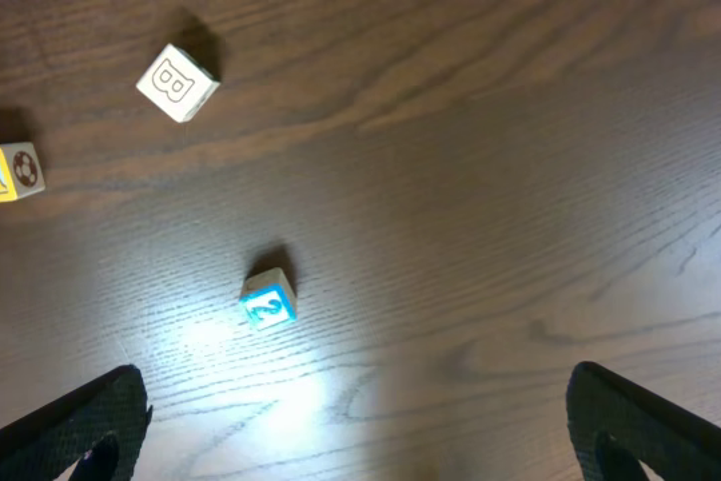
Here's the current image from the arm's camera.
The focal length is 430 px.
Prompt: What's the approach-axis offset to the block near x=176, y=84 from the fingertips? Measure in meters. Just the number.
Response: 0.178

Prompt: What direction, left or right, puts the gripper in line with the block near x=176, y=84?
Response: left

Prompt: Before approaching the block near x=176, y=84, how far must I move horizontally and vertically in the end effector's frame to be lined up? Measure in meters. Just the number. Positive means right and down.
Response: -0.096, -0.050

